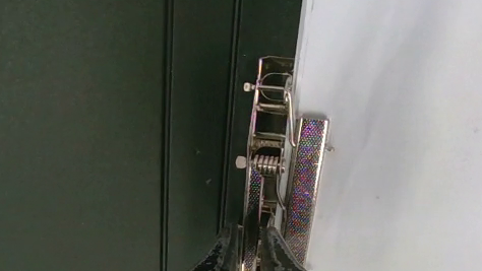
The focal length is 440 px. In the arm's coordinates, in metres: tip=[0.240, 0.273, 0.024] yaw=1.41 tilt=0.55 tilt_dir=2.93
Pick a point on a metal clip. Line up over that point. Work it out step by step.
Metal clip: at (270, 209)
Where the gripper would land: (248, 232)
Gap right in the picture ≈ 0.007 m
Gap up in the picture ≈ 0.006 m
Picture right, in the arm's axes = (cos(yaw), sin(yaw)) = (cos(1.41), sin(1.41)) = (0.160, 0.987)
Picture up, in the arm's axes = (-sin(yaw), cos(yaw)) = (-0.987, 0.160)
Move = gap right × picture right + gap up × picture up = 0.007 × (0.160, 0.987) + 0.006 × (-0.987, 0.160) = (-0.005, 0.008) m
Goal = tip + move = (0.240, 0.273) + (-0.005, 0.008) = (0.235, 0.281) m
Length of the move = √((-0.005)² + 0.008²) = 0.009 m
Lined up to begin with (within 0.02 m)? 0.009 < 0.02, so yes
